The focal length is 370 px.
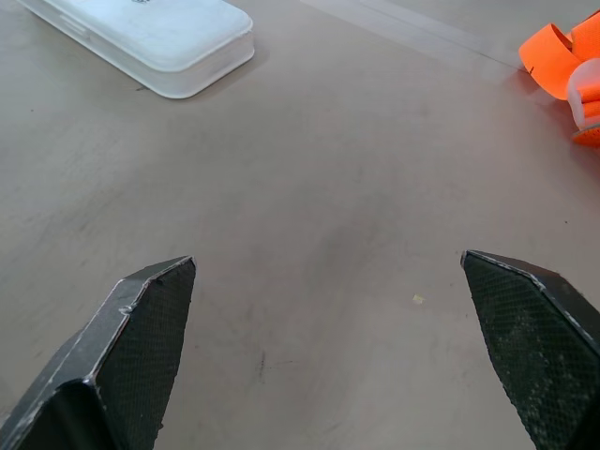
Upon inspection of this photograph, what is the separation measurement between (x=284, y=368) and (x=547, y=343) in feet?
0.300

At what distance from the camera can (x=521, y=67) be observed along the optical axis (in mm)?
265

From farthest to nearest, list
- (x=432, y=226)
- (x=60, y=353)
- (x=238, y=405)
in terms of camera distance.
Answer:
(x=432, y=226) → (x=238, y=405) → (x=60, y=353)

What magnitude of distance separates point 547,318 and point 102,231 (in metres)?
0.162

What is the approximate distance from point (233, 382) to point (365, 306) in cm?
6.0

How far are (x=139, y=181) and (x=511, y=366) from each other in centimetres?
16.6

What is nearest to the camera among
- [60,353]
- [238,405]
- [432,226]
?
[60,353]

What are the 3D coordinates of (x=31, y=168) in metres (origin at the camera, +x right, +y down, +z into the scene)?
(-0.129, -0.028, 0.179)

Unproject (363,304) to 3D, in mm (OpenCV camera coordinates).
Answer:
(28, 33, 153)

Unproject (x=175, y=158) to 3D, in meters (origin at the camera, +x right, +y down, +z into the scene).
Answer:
(-0.061, -0.034, 0.188)

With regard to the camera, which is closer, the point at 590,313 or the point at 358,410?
the point at 590,313

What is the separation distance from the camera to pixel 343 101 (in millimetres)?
225

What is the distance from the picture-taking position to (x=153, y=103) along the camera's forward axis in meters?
0.210

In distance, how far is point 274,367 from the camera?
137 millimetres

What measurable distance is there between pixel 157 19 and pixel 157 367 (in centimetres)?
20.7

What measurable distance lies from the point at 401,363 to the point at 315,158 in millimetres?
108

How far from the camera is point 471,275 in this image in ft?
0.316

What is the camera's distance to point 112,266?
15.2cm

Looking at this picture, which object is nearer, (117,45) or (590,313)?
(590,313)

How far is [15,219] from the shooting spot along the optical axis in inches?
6.38

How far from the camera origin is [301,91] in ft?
0.744

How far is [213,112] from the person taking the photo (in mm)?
209

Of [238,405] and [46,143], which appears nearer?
[238,405]
